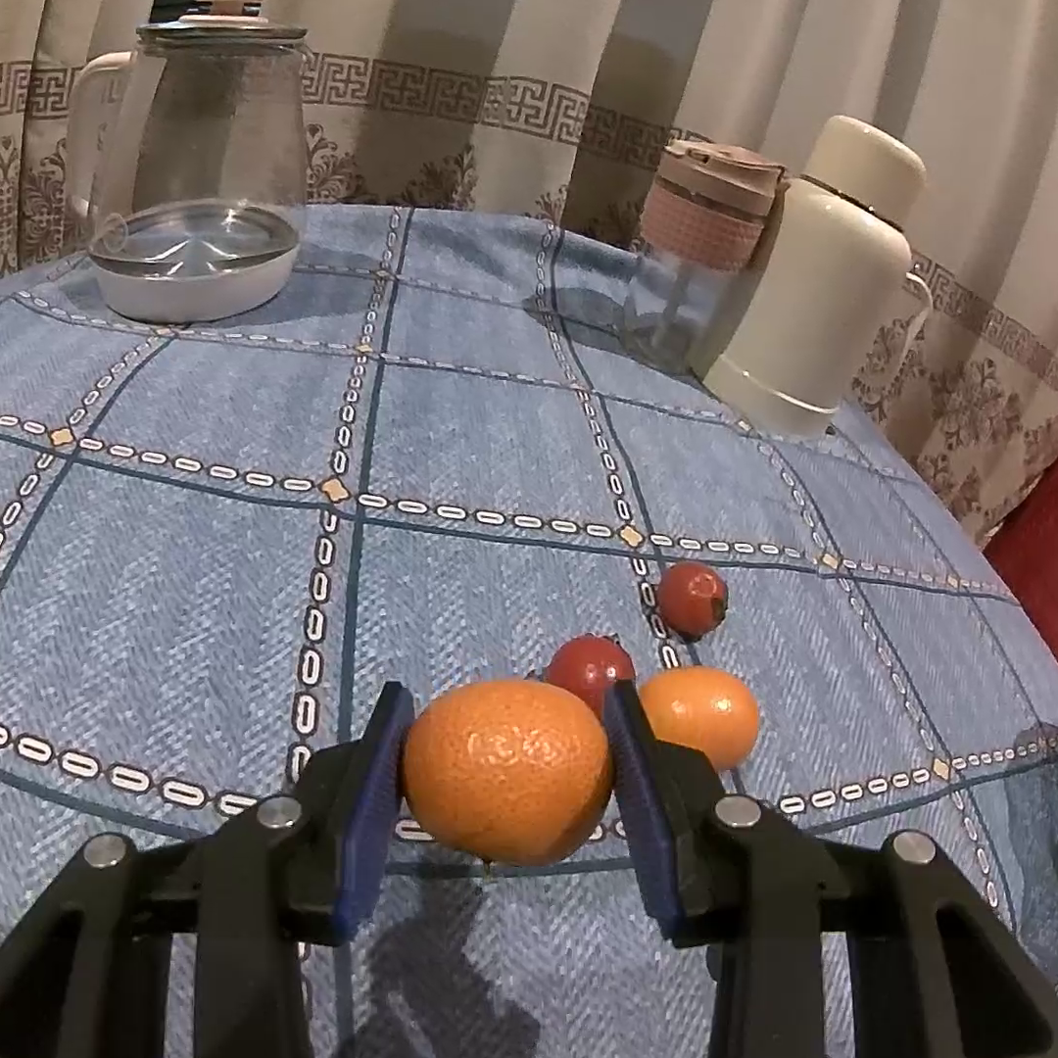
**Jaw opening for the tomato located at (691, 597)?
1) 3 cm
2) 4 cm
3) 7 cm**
1

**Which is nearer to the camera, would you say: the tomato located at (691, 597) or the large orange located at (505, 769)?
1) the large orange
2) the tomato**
1

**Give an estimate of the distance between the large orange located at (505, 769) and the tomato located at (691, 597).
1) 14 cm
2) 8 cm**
1

